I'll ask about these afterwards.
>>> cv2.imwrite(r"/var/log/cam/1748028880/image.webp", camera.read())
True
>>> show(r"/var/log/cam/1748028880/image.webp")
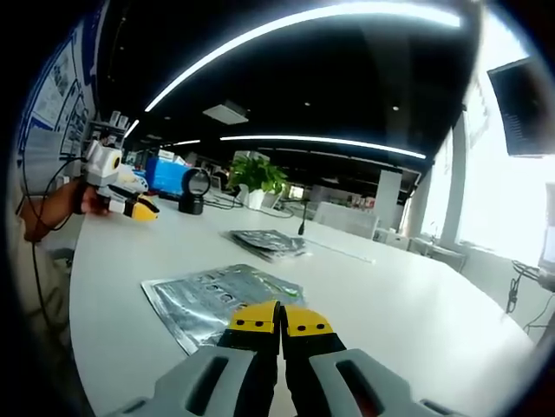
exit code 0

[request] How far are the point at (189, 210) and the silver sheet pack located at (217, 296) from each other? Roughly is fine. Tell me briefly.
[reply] About 39 cm.
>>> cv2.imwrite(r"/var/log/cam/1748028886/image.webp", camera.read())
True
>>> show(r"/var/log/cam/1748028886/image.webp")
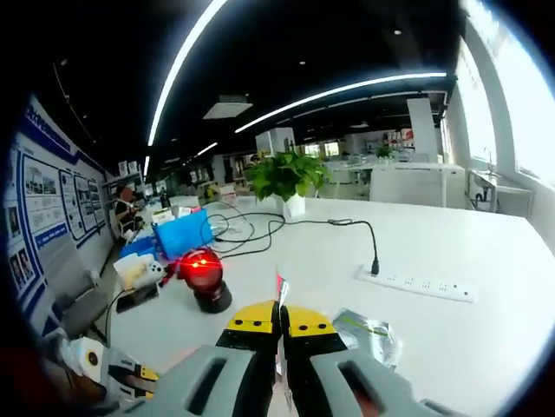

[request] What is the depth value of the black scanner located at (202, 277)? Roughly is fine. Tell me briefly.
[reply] Estimated at 31 cm.
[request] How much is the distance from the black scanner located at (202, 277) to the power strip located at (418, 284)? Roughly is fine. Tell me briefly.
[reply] Estimated: 44 cm.
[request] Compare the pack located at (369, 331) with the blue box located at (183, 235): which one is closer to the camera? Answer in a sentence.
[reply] It looks like the pack is nearer.
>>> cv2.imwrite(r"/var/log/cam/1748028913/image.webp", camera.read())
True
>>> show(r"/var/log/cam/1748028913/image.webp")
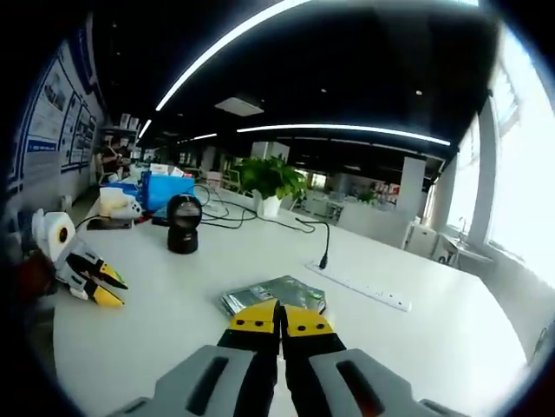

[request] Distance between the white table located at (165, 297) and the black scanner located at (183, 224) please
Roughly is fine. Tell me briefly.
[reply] Estimated: 18 cm.
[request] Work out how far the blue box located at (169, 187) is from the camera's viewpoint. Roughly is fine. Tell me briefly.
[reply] About 62 cm.
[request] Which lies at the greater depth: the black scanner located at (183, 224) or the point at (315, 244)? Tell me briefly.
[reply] Looks like the point at (315, 244).
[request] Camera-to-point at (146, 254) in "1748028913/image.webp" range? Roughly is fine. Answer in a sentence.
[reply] It's 31 cm away.
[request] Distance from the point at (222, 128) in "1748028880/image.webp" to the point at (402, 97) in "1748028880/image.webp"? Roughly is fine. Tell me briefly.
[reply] Straight line: 462 cm.
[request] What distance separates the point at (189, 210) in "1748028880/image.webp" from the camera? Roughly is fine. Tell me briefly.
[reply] Depth: 47 cm.
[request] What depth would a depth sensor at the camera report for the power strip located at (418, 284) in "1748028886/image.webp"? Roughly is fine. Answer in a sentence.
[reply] That's 29 cm.
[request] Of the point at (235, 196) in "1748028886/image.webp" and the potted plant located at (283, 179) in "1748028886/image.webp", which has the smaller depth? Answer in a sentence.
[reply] The potted plant located at (283, 179) in "1748028886/image.webp" is in front.
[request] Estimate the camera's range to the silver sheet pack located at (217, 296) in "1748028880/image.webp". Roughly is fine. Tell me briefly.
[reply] 16 cm or so.
